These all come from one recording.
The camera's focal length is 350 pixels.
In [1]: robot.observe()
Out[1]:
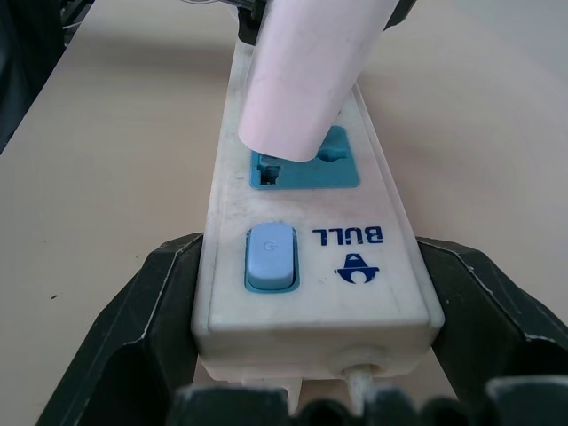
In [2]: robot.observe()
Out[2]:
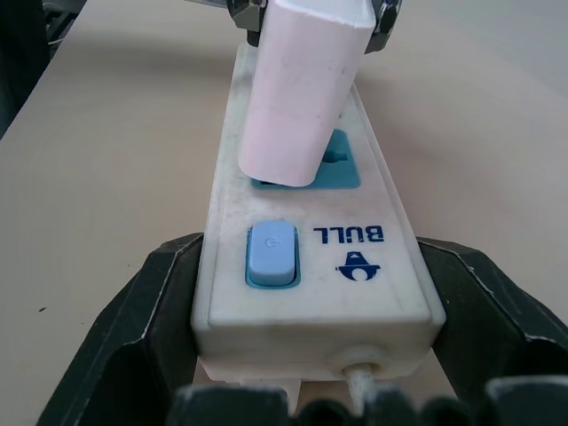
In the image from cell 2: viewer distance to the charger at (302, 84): 7.4 centimetres
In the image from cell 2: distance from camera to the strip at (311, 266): 8.3 centimetres
